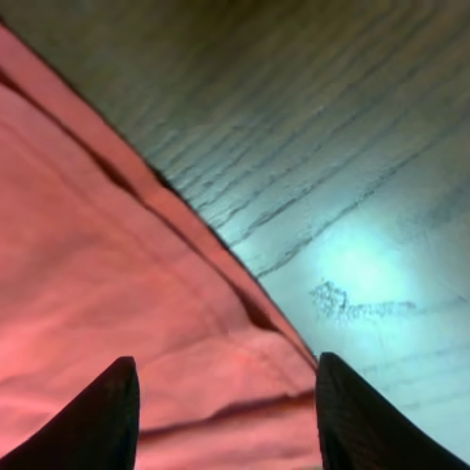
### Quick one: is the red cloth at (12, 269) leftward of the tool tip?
Yes.

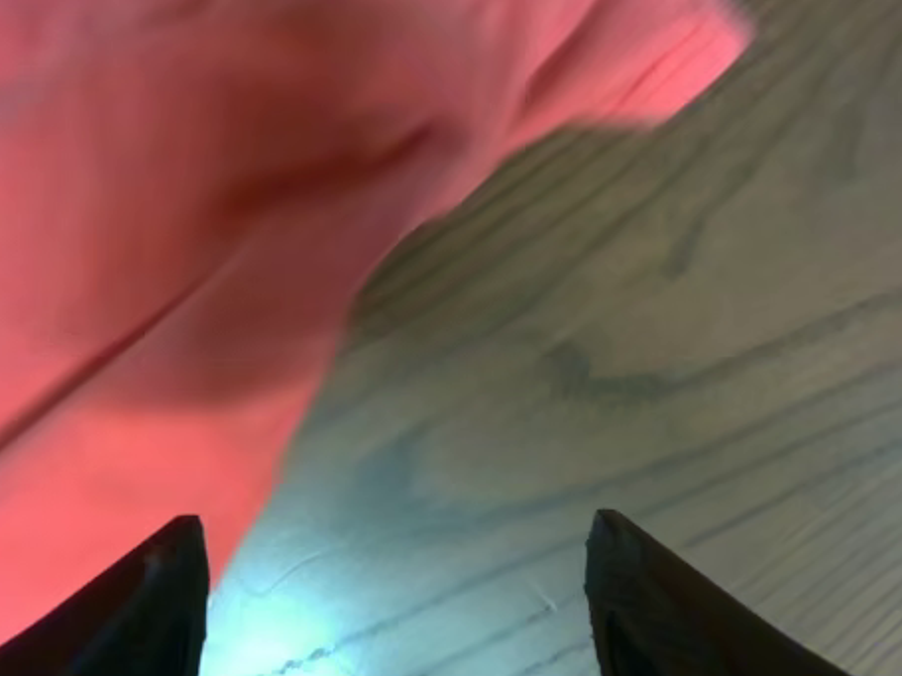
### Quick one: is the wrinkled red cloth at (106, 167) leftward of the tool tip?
Yes.

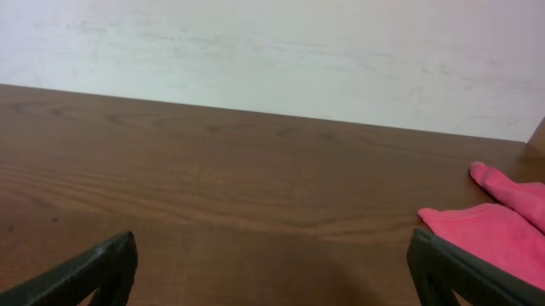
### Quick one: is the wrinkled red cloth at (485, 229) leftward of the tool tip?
No.

